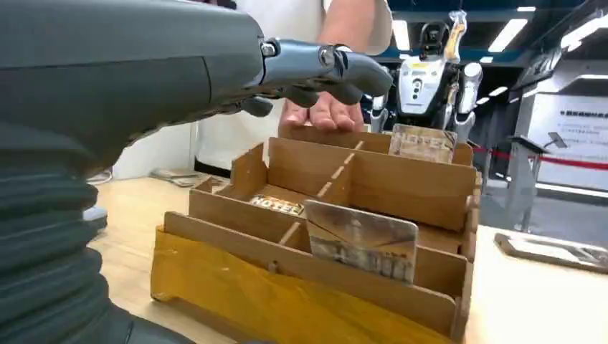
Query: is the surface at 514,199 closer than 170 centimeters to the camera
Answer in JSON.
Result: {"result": false}
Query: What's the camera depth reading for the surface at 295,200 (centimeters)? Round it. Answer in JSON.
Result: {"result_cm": 29}
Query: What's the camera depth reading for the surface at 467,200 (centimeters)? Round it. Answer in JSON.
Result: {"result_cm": 23}
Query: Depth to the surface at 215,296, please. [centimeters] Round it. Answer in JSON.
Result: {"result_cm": 19}
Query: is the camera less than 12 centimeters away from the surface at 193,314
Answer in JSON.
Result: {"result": false}
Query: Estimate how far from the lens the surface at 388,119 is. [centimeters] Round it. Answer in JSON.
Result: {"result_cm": 215}
